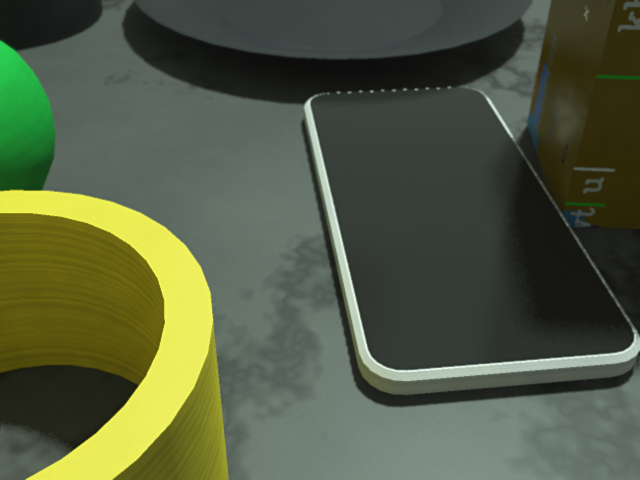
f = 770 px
> Camera-to-phone located at column 455, row 249 range (inches)?
8.9 inches
> What distance separates the surface at column 612, row 385 from the camera (inches)?
7.7 inches
> Of the surface at column 26, row 12 and the surface at column 258, row 373, which is a longer way from the camera?
The surface at column 26, row 12
> What's the camera's distance to the surface at column 597, row 478 (inches)?
6.8 inches
> Identify whichever of the surface at column 443, row 424 and the surface at column 488, row 274 lies farther from the camera.
The surface at column 488, row 274
> How far from the camera would you say the surface at column 634, row 357 is (inches)?
7.7 inches
> For the log: distance between the phone located at column 455, row 249 and the surface at column 26, row 12 (inches)?
9.2 inches
> The surface at column 443, row 424 to the surface at column 488, row 274, how far (inches)?
2.0 inches
